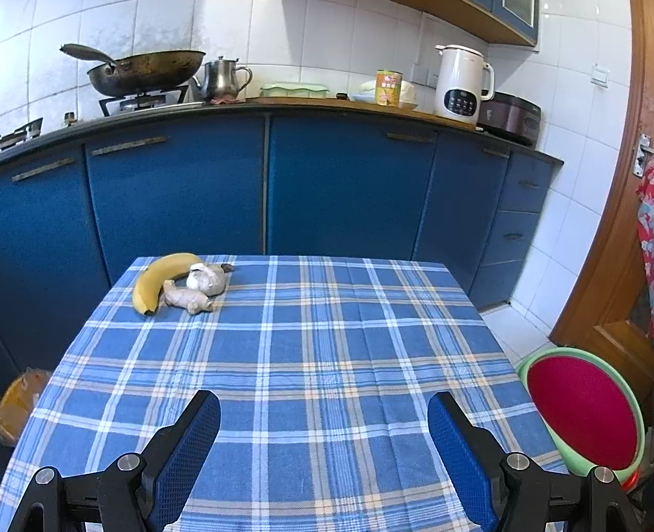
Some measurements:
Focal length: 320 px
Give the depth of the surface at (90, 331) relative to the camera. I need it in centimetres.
33.2 cm.

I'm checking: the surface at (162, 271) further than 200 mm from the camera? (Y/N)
Y.

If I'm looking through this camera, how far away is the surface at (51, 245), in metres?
0.505 m.

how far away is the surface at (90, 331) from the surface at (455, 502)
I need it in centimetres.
44.9 cm.

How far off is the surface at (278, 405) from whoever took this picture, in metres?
0.279 m.

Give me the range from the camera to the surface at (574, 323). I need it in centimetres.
112.2 cm.

